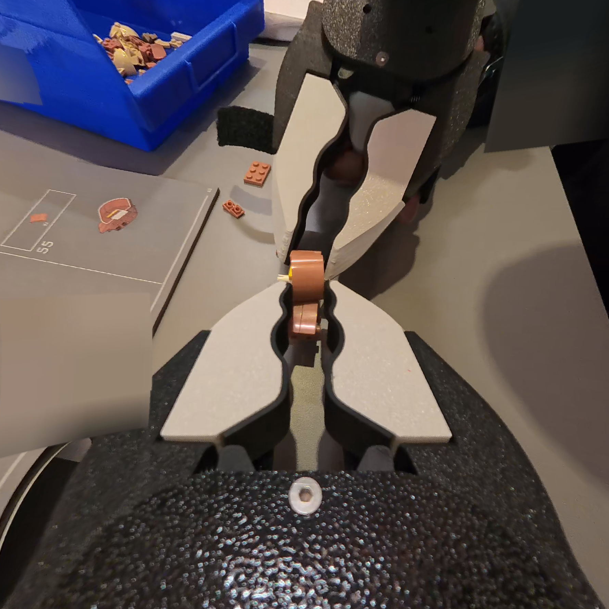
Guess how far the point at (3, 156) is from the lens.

23.2cm.

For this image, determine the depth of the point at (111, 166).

23.4cm.

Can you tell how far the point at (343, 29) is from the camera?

13.0cm.

